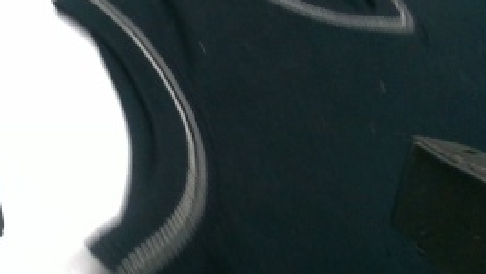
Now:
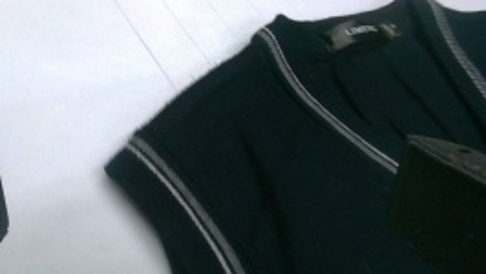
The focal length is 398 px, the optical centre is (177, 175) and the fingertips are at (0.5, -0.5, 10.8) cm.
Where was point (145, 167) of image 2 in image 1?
[88, 0]
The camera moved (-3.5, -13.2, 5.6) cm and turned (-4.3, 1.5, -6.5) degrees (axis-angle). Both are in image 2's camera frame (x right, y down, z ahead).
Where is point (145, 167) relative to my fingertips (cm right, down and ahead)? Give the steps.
Match in image 1: (88, 0)
Lens distortion: small
With the camera's turn undone = (88, 0) rotated by (4.3, -1.5, 6.5) degrees = (96, -48)
Disparity in y = -48 - 167 = -215 px
Pixels from centre = -48 - 175 = -223 px
Depth = (focal length · move down - pixels from centre · move ahead) / disparity = (398 · (-13.2) - (-223) · 5.6) / (-215) = (-5253.6 - (-1248.8)) / (-215) = -4004.8 / (-215) = 18.6 cm
Right of the camera = (x - centre x) · depth / focal length = (145 - 177) · 18.6 / 398 = -1.5 cm
Down from the camera = (y - centre y) · depth / focal length = (167 - 175) · 18.6 / 398 = -0.4 cm
Offset = (right, down, depth) - fingertips = (-1.5, -0.4, 18.6) - (0.5, -0.5, 10.8) = (-2.0, 0.1, 7.8) cm
Between the fingers? no
